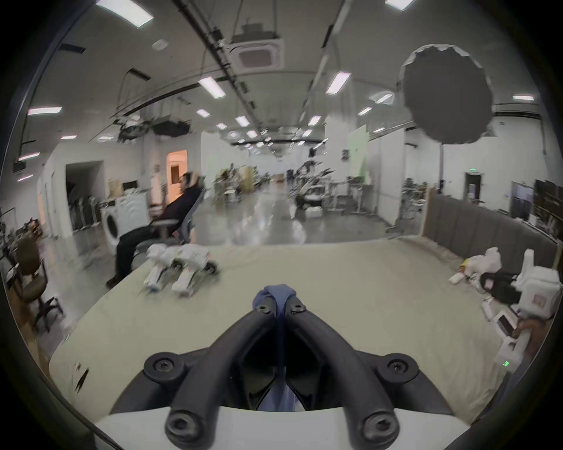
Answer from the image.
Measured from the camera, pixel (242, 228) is 3.0m away.
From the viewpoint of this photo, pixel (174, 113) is 4.7m away.
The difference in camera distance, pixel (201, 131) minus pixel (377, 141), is 2.7m.
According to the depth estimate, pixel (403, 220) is 3.2m from the camera.
